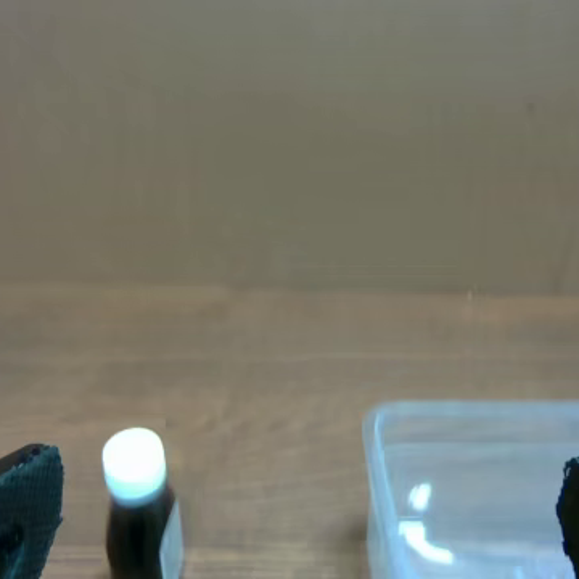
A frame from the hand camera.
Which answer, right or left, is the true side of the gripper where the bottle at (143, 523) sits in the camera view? left
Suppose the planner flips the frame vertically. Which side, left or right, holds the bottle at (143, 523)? left
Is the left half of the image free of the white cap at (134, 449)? no
